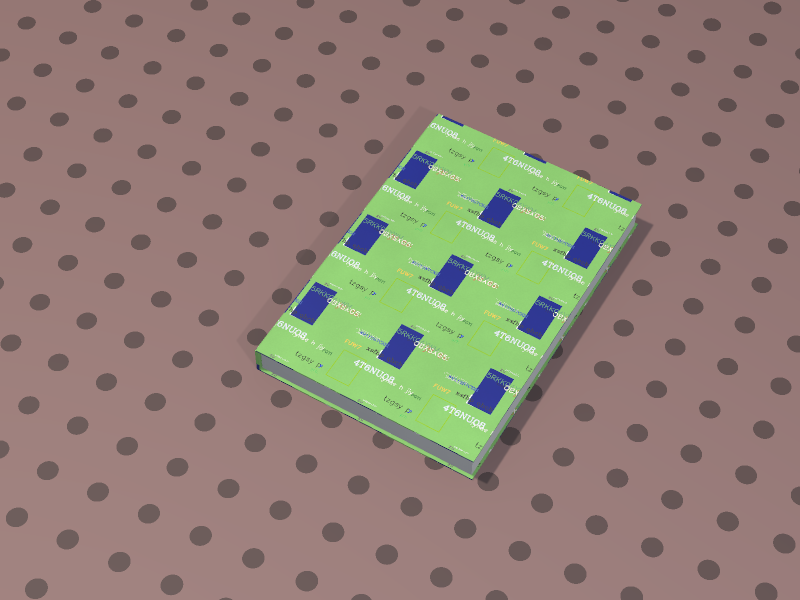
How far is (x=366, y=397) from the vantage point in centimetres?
90.6

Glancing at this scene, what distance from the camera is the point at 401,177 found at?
99.3 cm

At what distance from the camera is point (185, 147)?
1030 millimetres

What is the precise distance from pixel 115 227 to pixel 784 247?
0.385 m

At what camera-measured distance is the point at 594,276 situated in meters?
0.953

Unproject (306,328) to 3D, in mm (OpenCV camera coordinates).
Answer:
(-51, 15, 932)

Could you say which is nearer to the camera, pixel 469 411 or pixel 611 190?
pixel 469 411

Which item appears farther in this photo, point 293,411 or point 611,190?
point 611,190

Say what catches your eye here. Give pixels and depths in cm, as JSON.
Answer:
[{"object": "book", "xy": [450, 293], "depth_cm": 94.6}]

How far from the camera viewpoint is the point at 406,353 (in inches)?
36.32

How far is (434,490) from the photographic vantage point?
89.6cm

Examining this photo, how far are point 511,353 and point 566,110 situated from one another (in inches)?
7.69

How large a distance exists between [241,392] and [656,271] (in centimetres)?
24.5

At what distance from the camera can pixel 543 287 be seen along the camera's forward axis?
0.948 m

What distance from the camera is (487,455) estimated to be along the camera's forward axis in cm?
90.8

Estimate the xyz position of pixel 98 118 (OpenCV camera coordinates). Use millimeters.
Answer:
(-182, -110, 1043)

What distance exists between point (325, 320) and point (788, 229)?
0.277 meters
